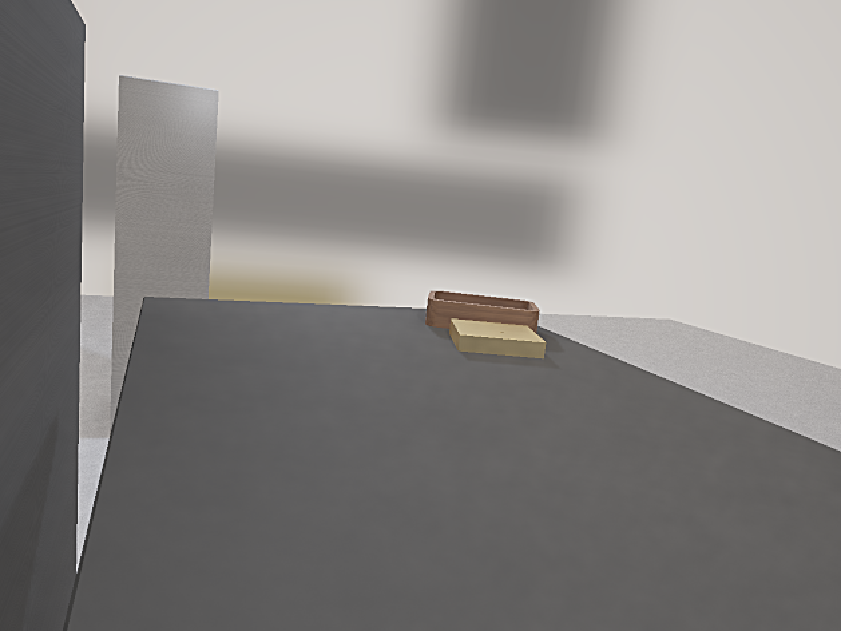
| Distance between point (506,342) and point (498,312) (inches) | 5 |
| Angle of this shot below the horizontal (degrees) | 10 |
